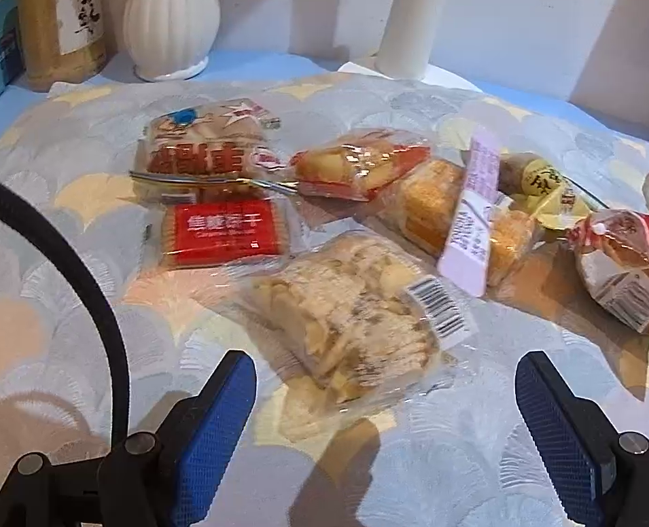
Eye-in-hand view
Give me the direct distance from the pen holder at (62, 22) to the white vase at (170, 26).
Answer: ~11.7 centimetres
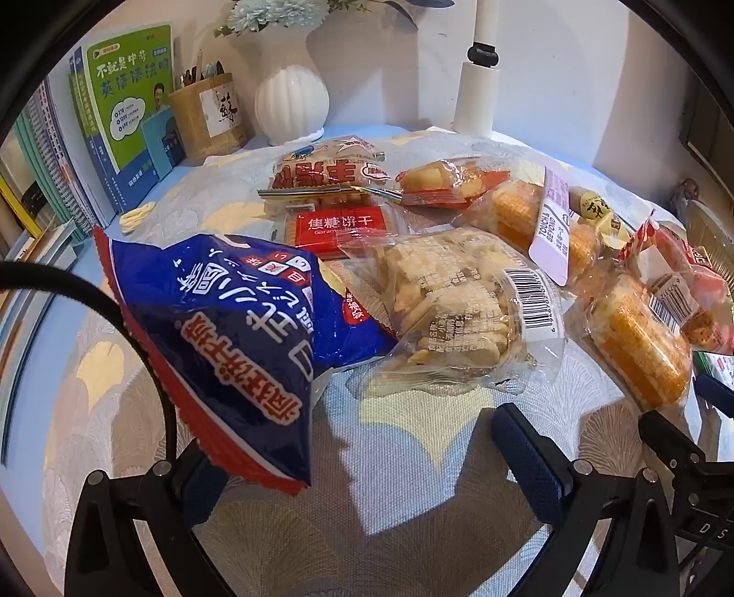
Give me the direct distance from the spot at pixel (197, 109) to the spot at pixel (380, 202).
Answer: ~29.6 centimetres
